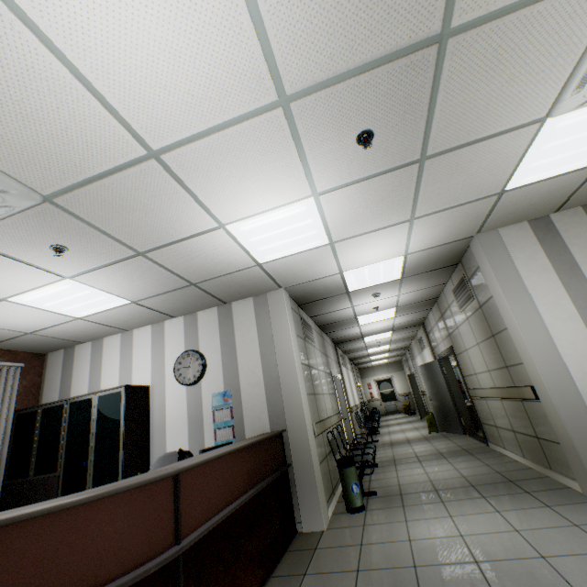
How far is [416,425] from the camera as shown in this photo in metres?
11.9

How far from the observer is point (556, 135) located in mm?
2652

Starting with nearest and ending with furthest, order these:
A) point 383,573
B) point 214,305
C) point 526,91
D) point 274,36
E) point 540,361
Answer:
point 274,36 → point 526,91 → point 383,573 → point 540,361 → point 214,305

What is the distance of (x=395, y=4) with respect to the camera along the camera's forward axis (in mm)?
1544

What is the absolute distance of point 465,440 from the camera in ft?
23.7

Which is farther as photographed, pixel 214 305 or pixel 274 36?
pixel 214 305

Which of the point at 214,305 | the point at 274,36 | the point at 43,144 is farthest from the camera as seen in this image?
the point at 214,305

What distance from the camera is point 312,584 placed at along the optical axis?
257cm

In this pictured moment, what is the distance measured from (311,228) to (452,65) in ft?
6.01

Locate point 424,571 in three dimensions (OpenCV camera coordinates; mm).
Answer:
(1092, 2327, 2453)

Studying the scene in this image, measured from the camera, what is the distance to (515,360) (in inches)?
162

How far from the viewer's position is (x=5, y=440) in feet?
15.7

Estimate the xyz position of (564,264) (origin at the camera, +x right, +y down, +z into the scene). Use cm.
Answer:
(355, -38, 384)

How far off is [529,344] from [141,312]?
18.0ft

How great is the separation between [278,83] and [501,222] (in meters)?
3.69

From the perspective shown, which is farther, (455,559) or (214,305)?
(214,305)

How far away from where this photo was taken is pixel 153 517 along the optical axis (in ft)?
5.81

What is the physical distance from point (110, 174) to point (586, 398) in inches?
209

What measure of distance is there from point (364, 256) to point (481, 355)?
10.1 feet

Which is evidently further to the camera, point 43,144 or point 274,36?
point 43,144

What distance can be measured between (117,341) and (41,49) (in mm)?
4925

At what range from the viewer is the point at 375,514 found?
3828mm

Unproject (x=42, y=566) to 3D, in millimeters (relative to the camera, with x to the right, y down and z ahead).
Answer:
(-1180, 1284, 1381)
